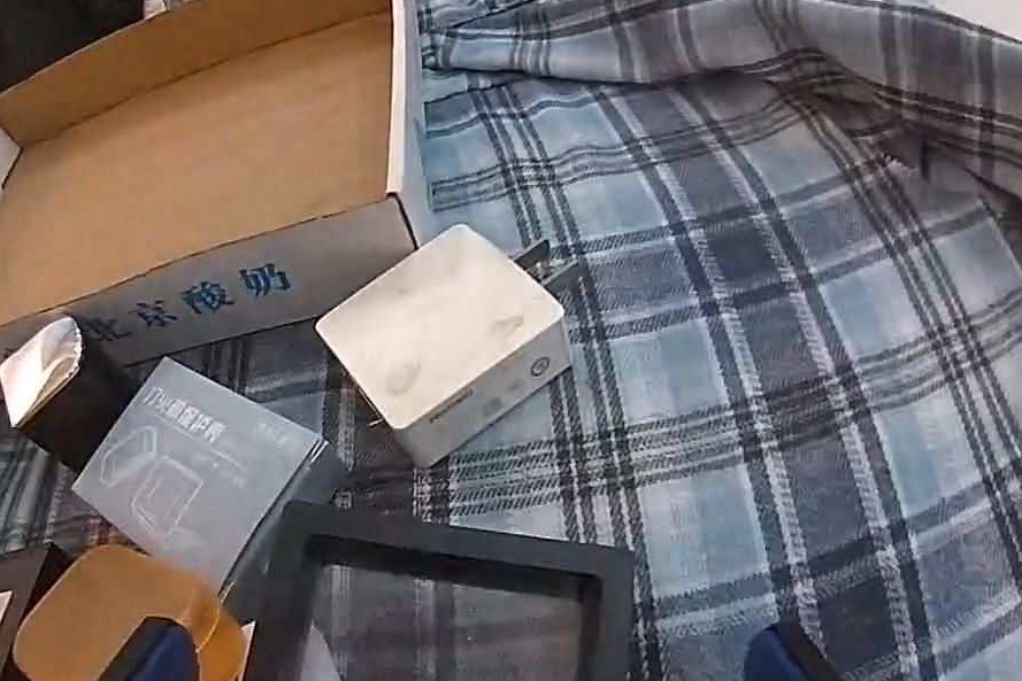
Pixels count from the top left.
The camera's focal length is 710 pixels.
> Would a person carrying the plaid cloth near (930, 373) over to the white cube box near (452, 338) have to move it toward the right or the left side of the photo?
left
> Would the cardboard box near (215, 171) have to shift to the right or to the left to be centred horizontally in the shot?
right
> If the plaid cloth near (930, 373) were pushed to the cardboard box near (215, 171), would it move closer to the viewer or farther from the viewer?
farther
> If the cardboard box near (215, 171) were pushed to the white cube box near (452, 338), would it move closer to the viewer or farther from the viewer?
closer
> Which direction on screen, down or up, brings the cardboard box near (215, 171) to the white cube box near (452, 338)?
down
